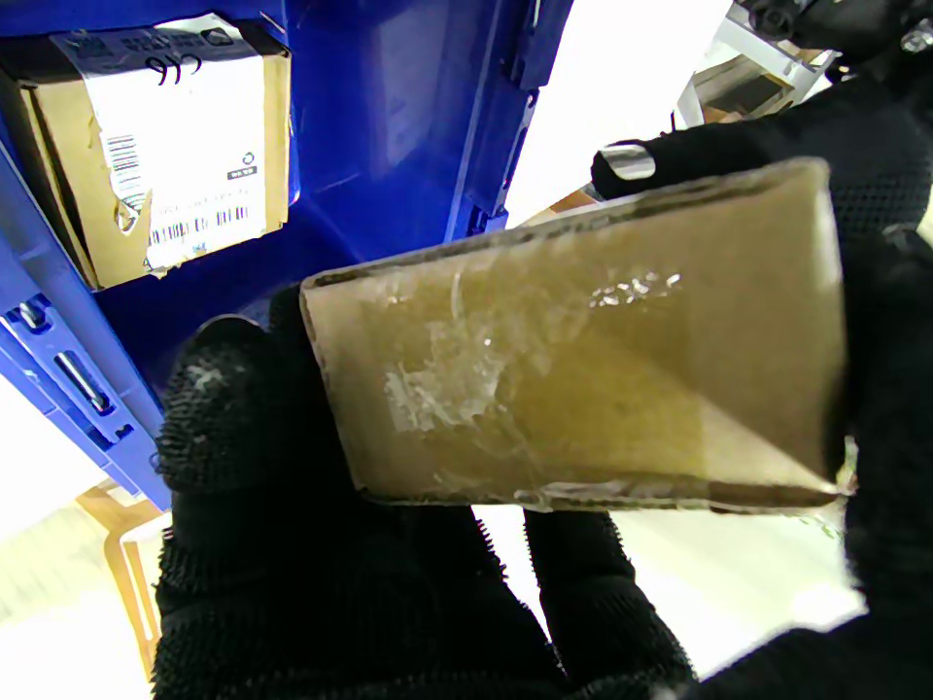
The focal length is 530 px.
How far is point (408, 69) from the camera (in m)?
0.25
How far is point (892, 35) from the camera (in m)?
0.19
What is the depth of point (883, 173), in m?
0.17
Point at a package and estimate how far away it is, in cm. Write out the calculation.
Location: (581, 361)
Edge pixels: (340, 435), (843, 325)
Apparent size = √((843 − 340)² + (435 − 325)²) = 515 px
Actual size ≈ 8.0 cm
Distance = focal length × actual size ÷ apparent size = 530 × 8.0 ÷ 515 = 8.2 cm
